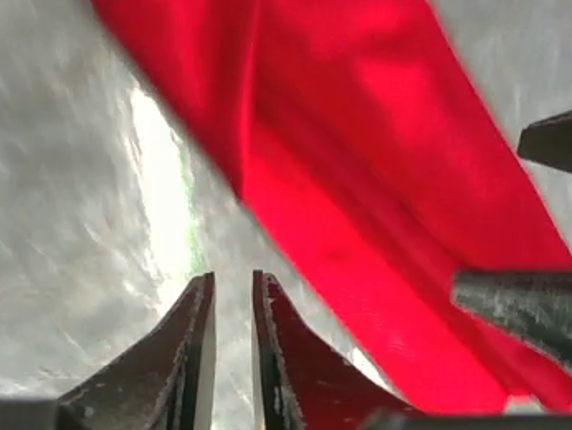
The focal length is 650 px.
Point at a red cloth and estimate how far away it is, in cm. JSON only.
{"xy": [265, 4], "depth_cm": 19.0}
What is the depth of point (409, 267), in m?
0.237
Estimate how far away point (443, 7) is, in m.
0.225
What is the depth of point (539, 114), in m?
0.260
